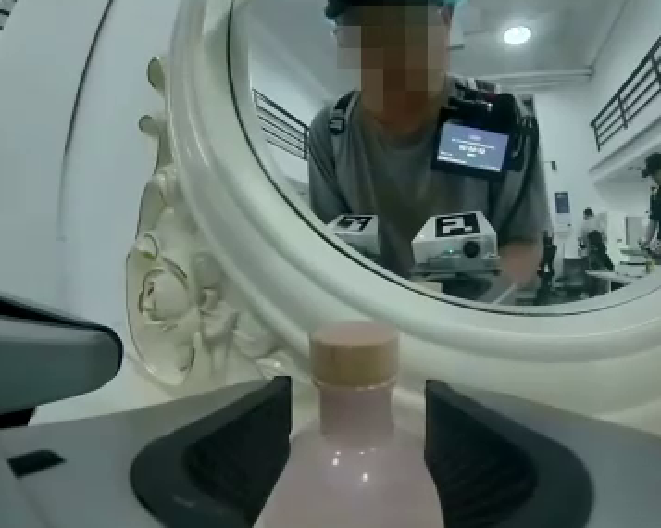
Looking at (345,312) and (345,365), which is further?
(345,312)

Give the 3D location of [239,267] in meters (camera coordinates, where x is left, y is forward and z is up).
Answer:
(0.050, 0.153, -0.002)

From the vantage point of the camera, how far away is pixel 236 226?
0.152 meters

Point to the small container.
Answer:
[349,510]

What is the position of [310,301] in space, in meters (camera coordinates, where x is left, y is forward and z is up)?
(0.010, 0.133, -0.018)

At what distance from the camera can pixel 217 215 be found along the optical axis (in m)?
0.158

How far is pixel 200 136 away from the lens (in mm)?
164

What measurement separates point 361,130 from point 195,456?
42.9 centimetres

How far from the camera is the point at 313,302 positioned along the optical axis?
0.433 feet

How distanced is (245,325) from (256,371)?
0.030m

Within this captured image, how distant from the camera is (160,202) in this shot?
0.748 ft

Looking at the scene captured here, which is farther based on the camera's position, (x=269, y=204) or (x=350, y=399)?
(x=269, y=204)

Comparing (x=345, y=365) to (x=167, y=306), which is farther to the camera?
(x=167, y=306)

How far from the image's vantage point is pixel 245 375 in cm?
17.8

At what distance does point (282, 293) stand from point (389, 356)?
0.071 meters

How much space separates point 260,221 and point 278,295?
0.134 ft

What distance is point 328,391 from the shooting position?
8.5cm

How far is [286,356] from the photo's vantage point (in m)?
0.157

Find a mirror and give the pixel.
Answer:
(574,121)
